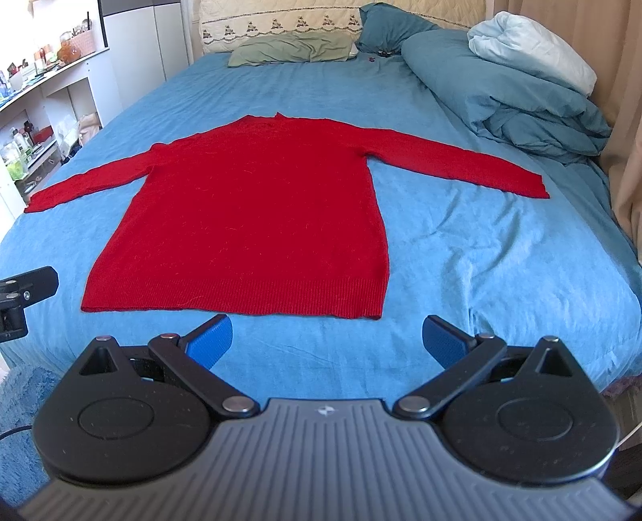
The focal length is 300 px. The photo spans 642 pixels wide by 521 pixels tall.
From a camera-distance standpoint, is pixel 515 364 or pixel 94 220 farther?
pixel 94 220

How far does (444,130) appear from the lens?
0.731 m

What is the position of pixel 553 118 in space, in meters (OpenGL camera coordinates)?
(0.637, 0.387, -0.596)

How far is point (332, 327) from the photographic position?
33.9cm

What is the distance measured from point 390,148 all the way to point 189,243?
45.4cm

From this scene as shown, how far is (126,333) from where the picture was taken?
323 mm

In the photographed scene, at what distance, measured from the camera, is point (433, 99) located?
0.870 meters

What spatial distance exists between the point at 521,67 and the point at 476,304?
2.501ft

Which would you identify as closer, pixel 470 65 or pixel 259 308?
pixel 259 308

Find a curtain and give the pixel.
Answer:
[626,140]

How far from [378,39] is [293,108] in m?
0.957

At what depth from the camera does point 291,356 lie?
0.314 meters

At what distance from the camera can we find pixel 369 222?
468 millimetres

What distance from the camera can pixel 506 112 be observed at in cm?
62.6

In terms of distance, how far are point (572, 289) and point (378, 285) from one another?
329 millimetres

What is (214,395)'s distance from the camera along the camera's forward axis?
0.062m

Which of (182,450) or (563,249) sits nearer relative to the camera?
(182,450)

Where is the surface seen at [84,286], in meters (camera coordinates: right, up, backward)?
(-0.399, -0.050, -0.372)
